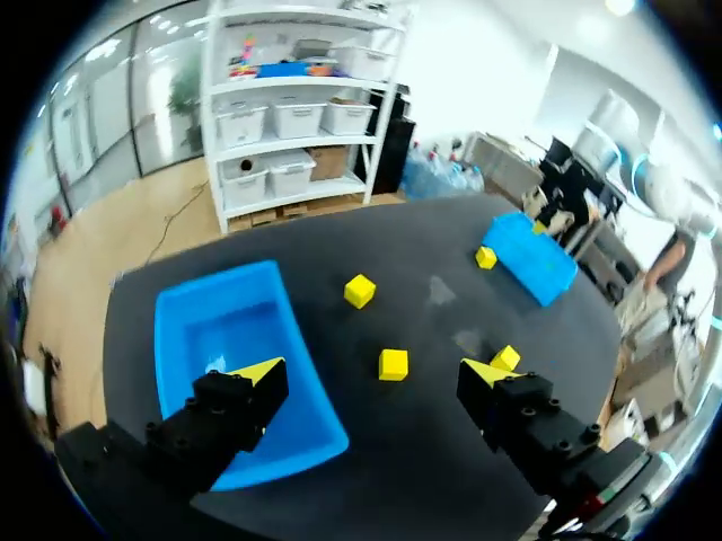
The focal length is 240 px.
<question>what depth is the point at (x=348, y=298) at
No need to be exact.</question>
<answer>Somewhere near 1 ft.</answer>
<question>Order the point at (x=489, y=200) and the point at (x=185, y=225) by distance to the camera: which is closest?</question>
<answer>The point at (x=489, y=200), I think.</answer>
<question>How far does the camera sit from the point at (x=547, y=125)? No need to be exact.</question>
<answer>Roughly 8 ft from the viewpoint.</answer>
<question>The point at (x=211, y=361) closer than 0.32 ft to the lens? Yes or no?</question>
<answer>no</answer>
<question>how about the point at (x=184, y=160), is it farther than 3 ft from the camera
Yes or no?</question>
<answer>yes</answer>
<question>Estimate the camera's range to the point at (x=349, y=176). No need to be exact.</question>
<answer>I'd say 6 ft.</answer>
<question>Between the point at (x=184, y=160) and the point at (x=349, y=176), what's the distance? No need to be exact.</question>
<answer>Around 7 ft.</answer>
